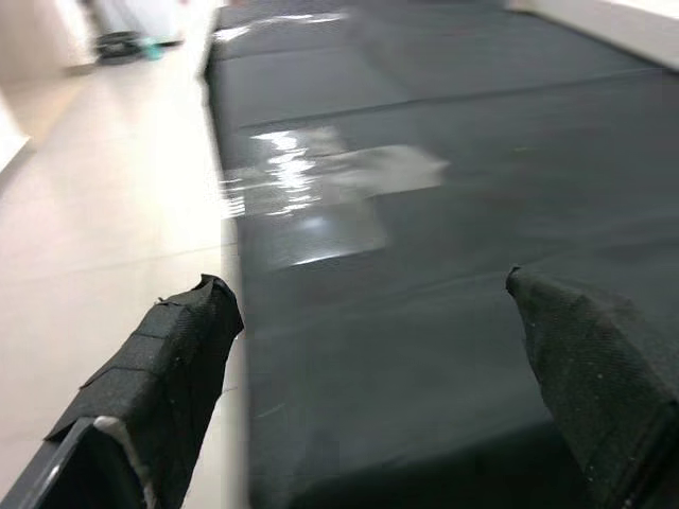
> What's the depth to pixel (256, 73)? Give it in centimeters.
44.6cm.
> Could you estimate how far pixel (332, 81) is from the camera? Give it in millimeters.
414mm.
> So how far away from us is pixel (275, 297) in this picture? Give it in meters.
0.194m.
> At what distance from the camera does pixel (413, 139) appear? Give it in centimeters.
31.1cm.
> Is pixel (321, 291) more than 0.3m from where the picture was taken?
Nope.
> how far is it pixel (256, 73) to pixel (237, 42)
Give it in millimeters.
139mm.
